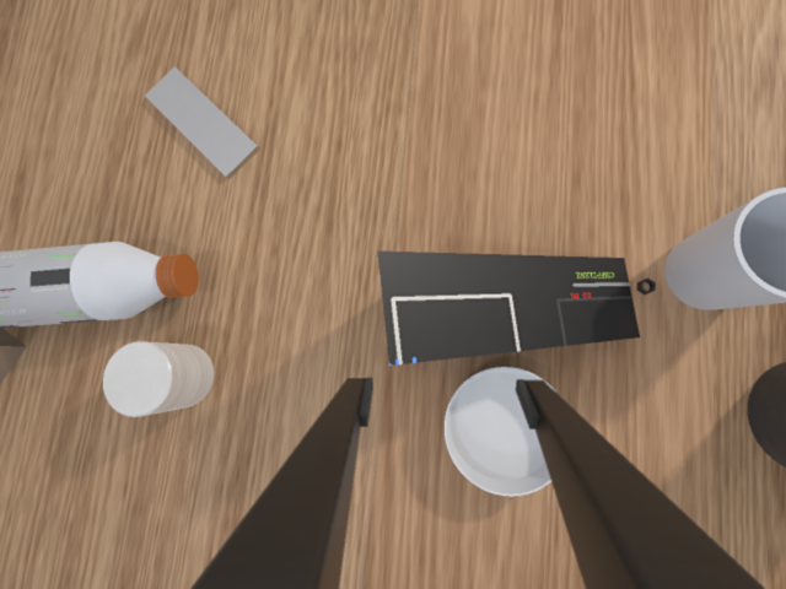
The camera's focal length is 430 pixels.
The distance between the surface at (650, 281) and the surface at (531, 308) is 4 in.
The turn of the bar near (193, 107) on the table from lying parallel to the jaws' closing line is 44°.
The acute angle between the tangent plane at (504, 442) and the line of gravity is 90°.
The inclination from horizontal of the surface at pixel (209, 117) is 0°.
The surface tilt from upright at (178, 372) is 0°.
